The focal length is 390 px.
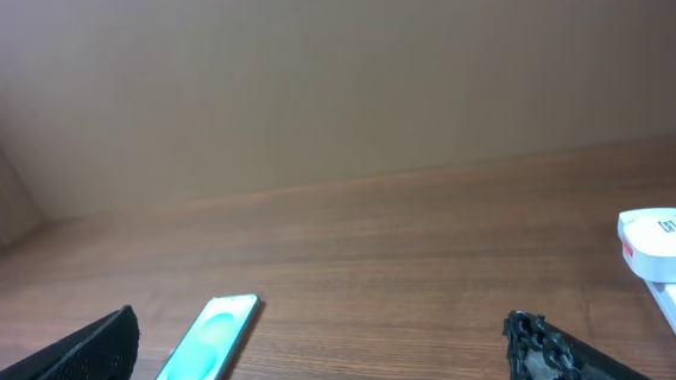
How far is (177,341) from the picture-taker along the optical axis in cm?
40.2

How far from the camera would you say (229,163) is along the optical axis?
2.355 feet

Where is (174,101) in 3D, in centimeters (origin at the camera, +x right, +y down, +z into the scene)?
(-29.8, -16.1, 68.6)

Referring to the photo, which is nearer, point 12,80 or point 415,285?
point 415,285

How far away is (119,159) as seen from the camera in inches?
30.95

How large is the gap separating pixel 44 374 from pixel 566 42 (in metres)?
0.593

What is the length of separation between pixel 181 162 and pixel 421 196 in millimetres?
474

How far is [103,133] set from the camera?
76.4 centimetres

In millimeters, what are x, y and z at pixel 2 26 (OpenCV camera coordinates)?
(-642, -313, 707)

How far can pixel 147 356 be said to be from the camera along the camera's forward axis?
39.2cm

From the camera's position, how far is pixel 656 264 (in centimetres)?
27.8

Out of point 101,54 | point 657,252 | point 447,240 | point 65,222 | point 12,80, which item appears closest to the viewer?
point 657,252

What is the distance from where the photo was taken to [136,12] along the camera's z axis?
0.624 m

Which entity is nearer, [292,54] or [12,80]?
[292,54]

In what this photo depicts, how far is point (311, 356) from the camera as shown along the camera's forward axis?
338 millimetres

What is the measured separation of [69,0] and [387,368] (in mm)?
769

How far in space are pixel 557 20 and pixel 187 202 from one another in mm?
700

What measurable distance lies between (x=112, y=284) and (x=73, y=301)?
55 millimetres

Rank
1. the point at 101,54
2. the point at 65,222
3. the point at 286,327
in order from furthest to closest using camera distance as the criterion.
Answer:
the point at 65,222, the point at 101,54, the point at 286,327

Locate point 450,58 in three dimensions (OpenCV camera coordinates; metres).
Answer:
(0.156, -0.182, 0.539)

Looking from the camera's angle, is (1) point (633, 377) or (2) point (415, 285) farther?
(2) point (415, 285)

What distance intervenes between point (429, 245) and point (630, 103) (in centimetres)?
33.4

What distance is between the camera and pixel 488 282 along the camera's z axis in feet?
1.199
